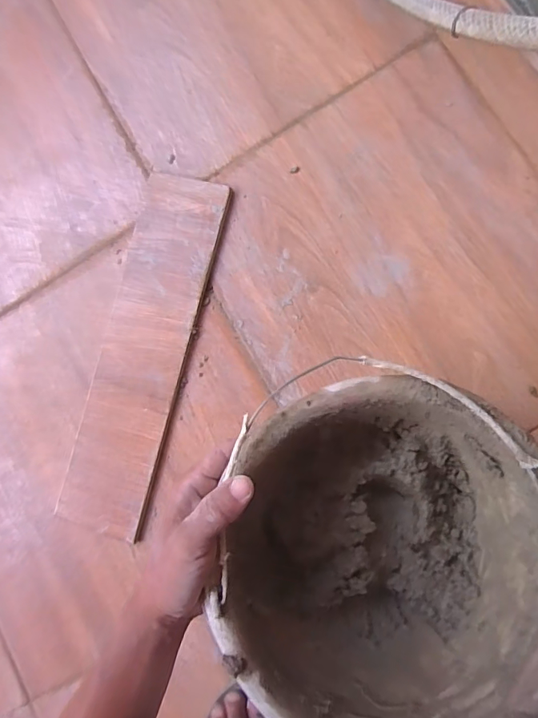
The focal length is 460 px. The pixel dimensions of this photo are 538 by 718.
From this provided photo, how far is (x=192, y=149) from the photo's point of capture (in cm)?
51.1

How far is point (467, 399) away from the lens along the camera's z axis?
0.30 meters

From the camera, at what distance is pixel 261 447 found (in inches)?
12.74

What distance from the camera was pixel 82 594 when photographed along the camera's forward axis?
0.50m

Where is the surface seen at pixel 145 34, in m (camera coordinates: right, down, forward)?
(-0.142, -0.372, 0.528)

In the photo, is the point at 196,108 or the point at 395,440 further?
the point at 196,108

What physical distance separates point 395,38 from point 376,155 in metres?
0.13

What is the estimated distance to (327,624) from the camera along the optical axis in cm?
39.4

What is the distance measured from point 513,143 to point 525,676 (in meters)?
0.46

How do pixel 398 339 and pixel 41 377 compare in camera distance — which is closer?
pixel 398 339

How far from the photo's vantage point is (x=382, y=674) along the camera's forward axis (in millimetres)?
360

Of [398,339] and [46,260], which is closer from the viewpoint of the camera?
[398,339]

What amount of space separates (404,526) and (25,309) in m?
0.47

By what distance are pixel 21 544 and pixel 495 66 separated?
2.351 ft

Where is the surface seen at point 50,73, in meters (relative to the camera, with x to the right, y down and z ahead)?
(-0.258, -0.337, 0.545)

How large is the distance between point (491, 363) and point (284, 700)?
335 mm

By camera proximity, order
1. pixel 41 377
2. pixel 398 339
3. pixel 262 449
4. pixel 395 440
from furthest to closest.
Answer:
1. pixel 41 377
2. pixel 398 339
3. pixel 395 440
4. pixel 262 449

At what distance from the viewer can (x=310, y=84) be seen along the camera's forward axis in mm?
498

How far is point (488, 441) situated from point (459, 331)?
0.537 feet

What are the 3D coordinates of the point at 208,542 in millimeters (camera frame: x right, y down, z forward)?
(-39, 120, 300)

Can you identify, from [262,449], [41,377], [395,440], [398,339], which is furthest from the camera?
[41,377]

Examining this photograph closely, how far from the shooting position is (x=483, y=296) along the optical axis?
1.491 ft

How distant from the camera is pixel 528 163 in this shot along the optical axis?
0.46 m
